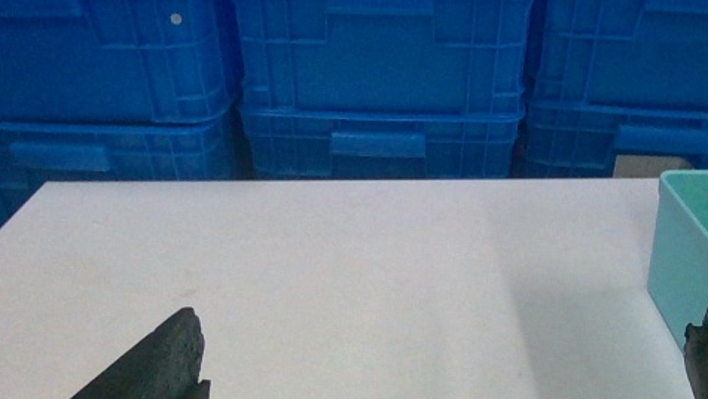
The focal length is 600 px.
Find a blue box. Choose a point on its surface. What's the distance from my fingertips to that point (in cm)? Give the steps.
Where the fingertips would meet: pixel (452, 316), depth ≈ 10.0 cm
Blue box: pixel (414, 34), depth ≈ 60.0 cm
Ahead = object depth - fingertip depth = 60.0 - 10.0 = 50.0 cm
Right of the fingertips ≈ 0.5 cm
Down from the fingertips ≈ -16.7 cm
Distance = sqrt(ahead^2 + right^2 + down^2) = sqrt(50.0^2 + 0.5^2 + (-16.7)^2) = 52.7 cm
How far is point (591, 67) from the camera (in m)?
0.655
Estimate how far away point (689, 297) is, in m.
0.402
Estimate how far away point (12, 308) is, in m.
0.462
